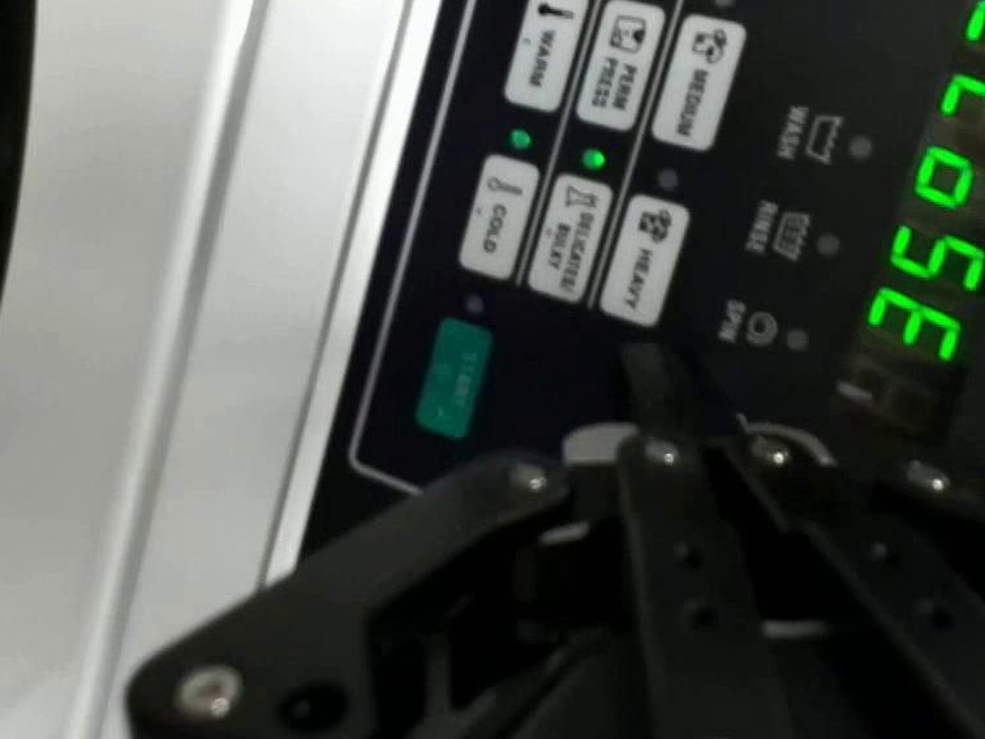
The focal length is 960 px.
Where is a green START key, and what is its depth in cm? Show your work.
Location: (452, 378)
Endpoints: (437, 435), (469, 322)
Span in pixels = √((469 - 437)² + (435 - 322)²) = 117 px
Actual span ≈ 2.4 cm
Depth = focal length · actual span / span in pixels = 960 · 2.4 / 117 = 19.7 cm
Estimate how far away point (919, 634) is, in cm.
8.6
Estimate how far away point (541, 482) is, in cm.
11.9
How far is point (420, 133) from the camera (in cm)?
19.6
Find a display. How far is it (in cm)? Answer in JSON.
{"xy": [959, 185], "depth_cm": 16.3}
